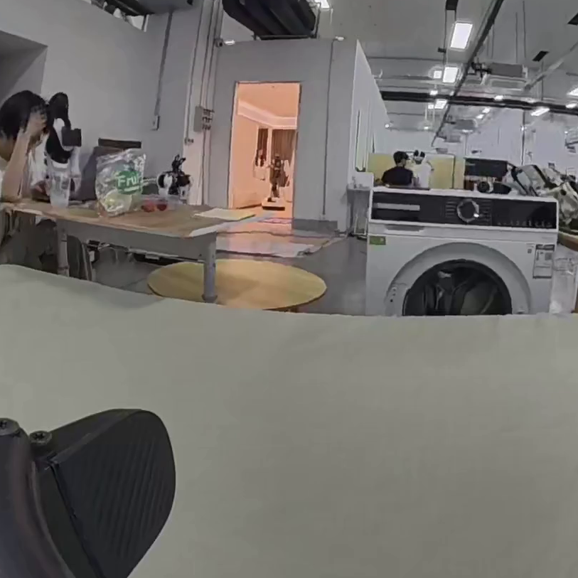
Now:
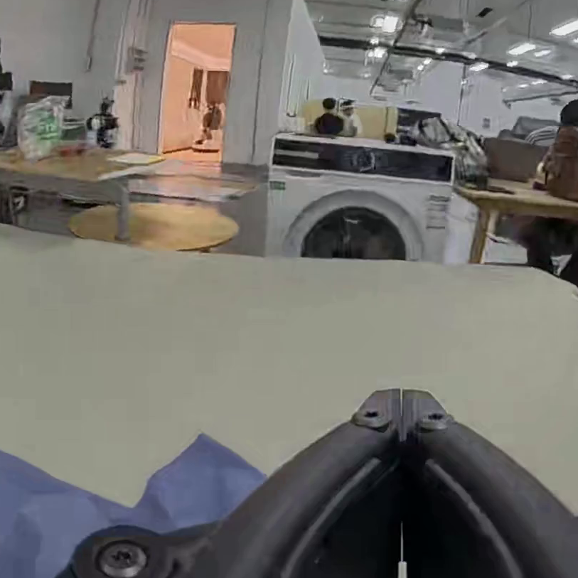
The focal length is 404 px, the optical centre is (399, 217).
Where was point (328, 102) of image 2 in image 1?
[398, 155]
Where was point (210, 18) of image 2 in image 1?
[274, 77]
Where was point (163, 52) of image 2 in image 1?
[230, 111]
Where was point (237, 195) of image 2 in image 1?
[311, 251]
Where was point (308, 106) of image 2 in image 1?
[374, 160]
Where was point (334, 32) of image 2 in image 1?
[395, 86]
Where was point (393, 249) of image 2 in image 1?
[492, 303]
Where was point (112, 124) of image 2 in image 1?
[184, 181]
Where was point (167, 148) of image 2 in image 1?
[237, 205]
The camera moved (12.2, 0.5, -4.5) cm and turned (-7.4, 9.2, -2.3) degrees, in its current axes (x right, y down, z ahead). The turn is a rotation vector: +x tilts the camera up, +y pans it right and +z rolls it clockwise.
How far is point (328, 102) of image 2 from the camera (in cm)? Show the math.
In image 1: (398, 155)
Lens distortion: small
Corrected for the turn = (398, 155) rotated by (7.4, -9.2, 2.3) degrees = (335, 98)
Shift in x = 335 - 328 = 7 px, too small to triangulate
Estimated depth ~ 584.8 cm
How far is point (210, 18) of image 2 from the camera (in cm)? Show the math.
In image 1: (274, 77)
Lens distortion: too large to triangulate
Estimated depth ~ 531.9 cm
